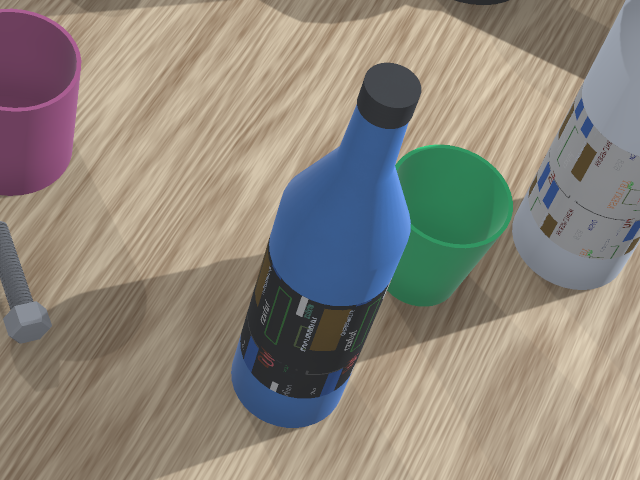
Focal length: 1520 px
Next, the distance between the bolt at [17, 292] and the cup at [448, 213]. No need to be exact. Spell it out.

thirty centimetres

depth from camera for the point at [407, 258]
No need to be exact. Spell it out.

one hundred two centimetres

Which has more distance from the camera: the bottle at [328, 262] or the cup at [448, 213]?

the cup

Give me the direct distance from the point at [79, 425] to the bottle at [328, 262]. No need to be exact. Spell it out.

twenty-three centimetres

